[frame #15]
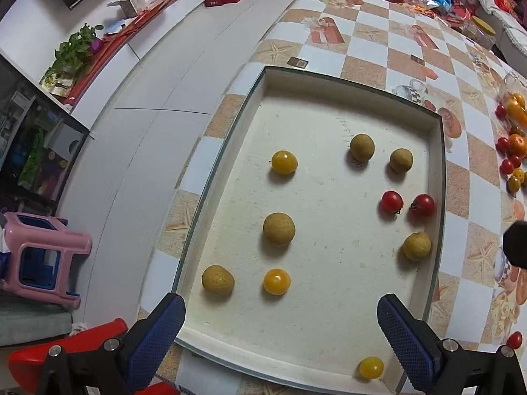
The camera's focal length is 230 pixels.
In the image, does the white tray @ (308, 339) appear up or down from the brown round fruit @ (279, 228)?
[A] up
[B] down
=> B
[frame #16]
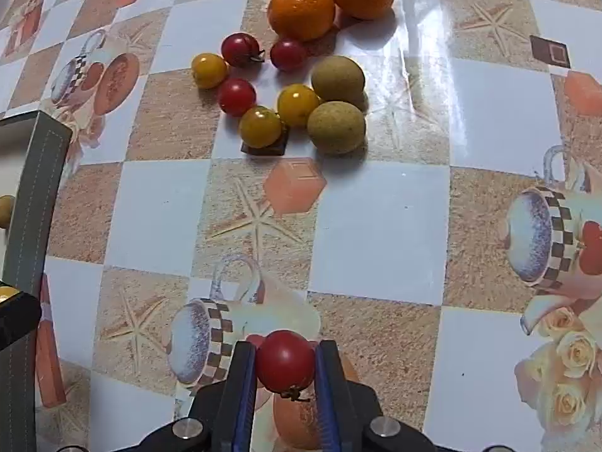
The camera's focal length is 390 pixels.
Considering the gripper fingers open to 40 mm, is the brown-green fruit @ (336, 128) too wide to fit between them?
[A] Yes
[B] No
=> B
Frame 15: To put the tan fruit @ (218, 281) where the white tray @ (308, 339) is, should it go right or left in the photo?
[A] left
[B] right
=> B
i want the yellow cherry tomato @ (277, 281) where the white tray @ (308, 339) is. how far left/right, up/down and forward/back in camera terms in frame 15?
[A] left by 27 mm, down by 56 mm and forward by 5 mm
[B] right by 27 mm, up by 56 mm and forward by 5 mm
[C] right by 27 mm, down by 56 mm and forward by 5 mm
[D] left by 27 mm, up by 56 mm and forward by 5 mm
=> C
